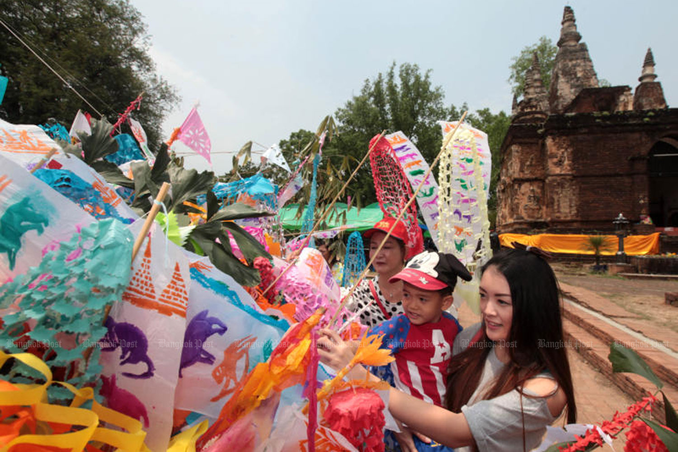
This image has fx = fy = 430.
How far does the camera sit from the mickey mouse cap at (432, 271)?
about 134 centimeters
